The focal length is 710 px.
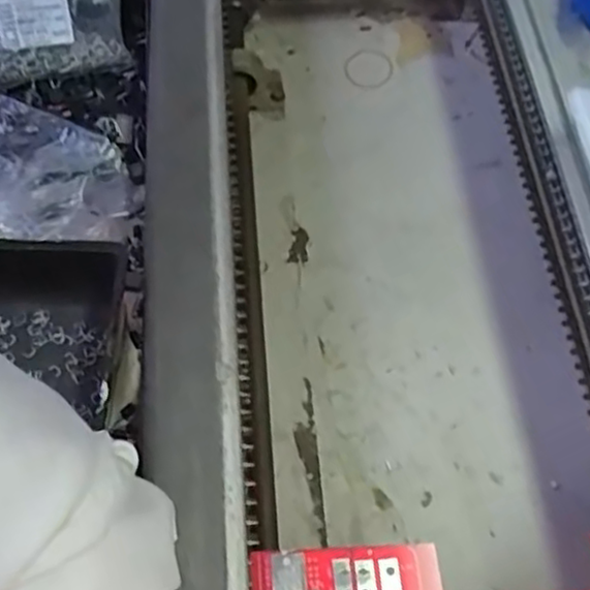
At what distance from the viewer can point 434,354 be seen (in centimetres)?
50.9

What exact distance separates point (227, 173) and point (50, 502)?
0.26 m

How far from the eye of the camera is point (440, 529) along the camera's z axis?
1.477ft

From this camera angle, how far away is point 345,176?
600 millimetres

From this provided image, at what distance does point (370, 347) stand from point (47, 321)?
22.1cm

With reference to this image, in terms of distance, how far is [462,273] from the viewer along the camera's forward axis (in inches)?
21.46

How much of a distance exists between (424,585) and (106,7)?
43.8 centimetres

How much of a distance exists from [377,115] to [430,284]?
175 millimetres

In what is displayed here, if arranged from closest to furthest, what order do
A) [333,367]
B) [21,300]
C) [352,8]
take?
1. [21,300]
2. [333,367]
3. [352,8]

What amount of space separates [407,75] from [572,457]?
1.166ft

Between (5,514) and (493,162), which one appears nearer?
(5,514)

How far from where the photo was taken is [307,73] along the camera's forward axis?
0.65 m

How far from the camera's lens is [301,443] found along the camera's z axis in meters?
0.47

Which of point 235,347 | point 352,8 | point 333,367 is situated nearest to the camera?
point 235,347

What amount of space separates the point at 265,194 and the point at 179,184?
0.483ft

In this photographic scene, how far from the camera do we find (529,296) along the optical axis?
20.88 inches

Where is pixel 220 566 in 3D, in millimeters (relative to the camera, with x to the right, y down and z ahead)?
(-34, 124, 319)

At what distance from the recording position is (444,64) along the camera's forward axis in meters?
0.66

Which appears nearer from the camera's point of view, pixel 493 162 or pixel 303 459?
pixel 303 459

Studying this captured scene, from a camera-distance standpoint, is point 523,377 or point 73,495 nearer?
point 73,495

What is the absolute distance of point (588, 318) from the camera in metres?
0.42

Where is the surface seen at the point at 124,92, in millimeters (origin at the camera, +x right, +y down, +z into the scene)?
(-131, -154, 544)

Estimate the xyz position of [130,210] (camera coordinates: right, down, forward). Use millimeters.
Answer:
(-112, -57, 481)
